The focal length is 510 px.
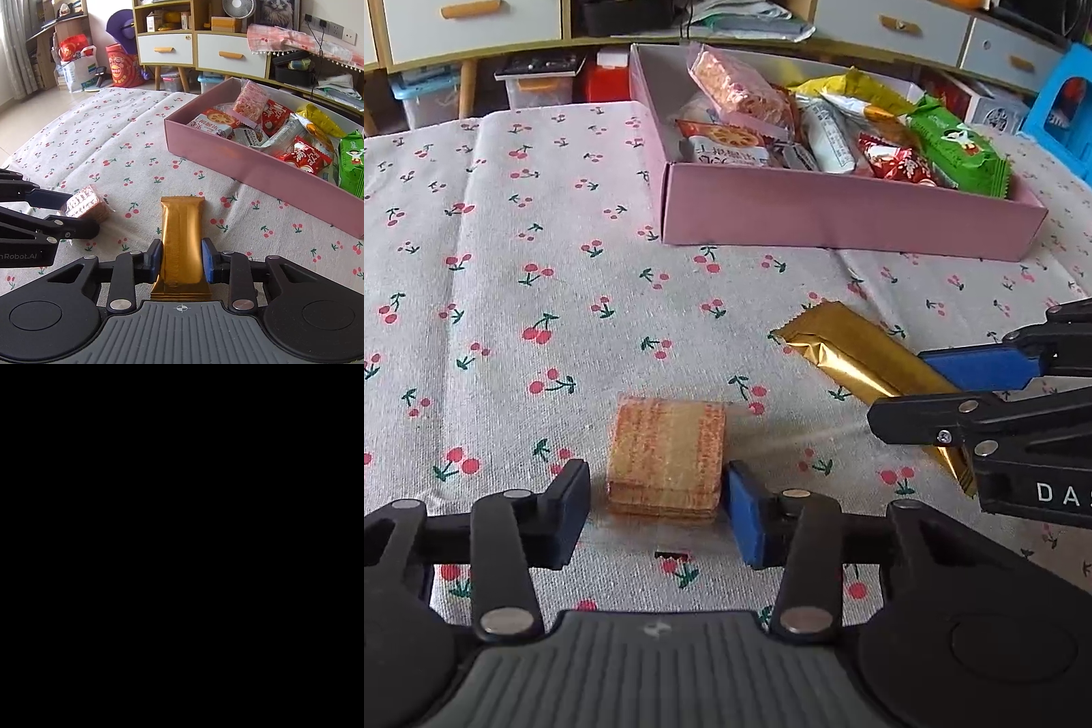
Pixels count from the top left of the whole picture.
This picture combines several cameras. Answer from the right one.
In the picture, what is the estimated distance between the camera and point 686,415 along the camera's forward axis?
5.92 inches

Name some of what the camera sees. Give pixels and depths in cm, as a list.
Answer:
- pink box (852,215): 24.7 cm
- cherry-print tablecloth (422,314): 19.1 cm
- drawer cabinet (469,20): 72.2 cm

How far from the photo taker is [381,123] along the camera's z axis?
86.4cm

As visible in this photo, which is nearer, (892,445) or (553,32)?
(892,445)

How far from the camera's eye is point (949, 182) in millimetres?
303

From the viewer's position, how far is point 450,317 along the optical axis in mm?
196

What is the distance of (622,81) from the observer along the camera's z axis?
0.94 m

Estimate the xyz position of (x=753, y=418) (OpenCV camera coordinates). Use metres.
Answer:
(0.010, 0.020, 0.187)

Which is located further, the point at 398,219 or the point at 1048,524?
the point at 398,219

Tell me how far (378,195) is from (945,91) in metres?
1.54

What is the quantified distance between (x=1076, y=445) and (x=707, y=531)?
0.11m

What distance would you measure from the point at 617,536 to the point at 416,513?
3.08 inches

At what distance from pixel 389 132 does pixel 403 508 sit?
1.21 metres

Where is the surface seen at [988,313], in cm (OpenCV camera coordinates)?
(14.9, -2.7, 25.9)

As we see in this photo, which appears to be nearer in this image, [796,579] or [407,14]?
[796,579]

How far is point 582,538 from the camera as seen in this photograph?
0.485 feet

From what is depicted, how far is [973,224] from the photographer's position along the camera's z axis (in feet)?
0.88

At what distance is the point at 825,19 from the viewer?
3.085 feet
